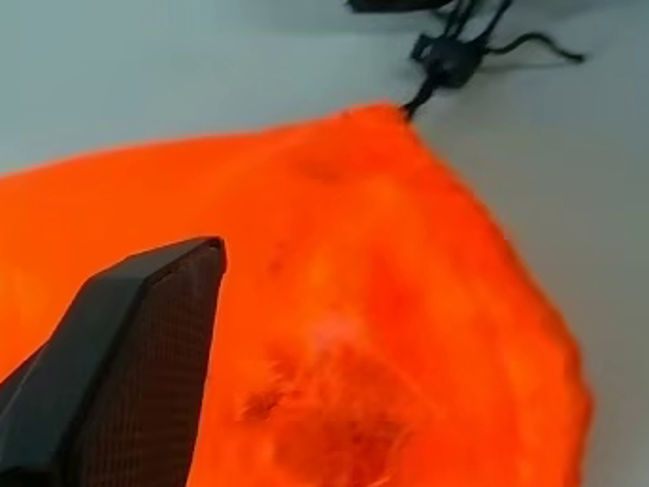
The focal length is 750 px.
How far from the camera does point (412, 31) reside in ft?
0.85

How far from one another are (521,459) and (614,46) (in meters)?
0.16

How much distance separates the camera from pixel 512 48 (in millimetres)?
245

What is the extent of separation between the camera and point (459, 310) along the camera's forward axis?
14.8cm

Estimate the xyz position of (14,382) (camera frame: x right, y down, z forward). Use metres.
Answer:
(-0.028, 0.012, 0.070)

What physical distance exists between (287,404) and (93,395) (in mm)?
83

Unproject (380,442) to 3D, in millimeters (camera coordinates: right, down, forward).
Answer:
(11, 37, 140)

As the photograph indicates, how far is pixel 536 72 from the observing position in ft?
0.77

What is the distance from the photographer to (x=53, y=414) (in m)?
0.07

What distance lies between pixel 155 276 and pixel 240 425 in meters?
0.07

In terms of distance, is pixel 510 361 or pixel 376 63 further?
pixel 376 63

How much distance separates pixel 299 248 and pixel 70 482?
4.04 inches

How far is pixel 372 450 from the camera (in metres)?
0.14

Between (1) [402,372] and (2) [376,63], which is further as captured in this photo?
(2) [376,63]

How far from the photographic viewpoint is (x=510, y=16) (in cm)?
25.7

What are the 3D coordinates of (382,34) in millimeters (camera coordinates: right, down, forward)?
(20, -73, 258)

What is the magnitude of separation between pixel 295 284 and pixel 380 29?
0.438 feet

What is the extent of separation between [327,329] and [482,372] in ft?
0.10

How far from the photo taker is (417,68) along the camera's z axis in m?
0.24

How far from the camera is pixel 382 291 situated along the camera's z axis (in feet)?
0.50
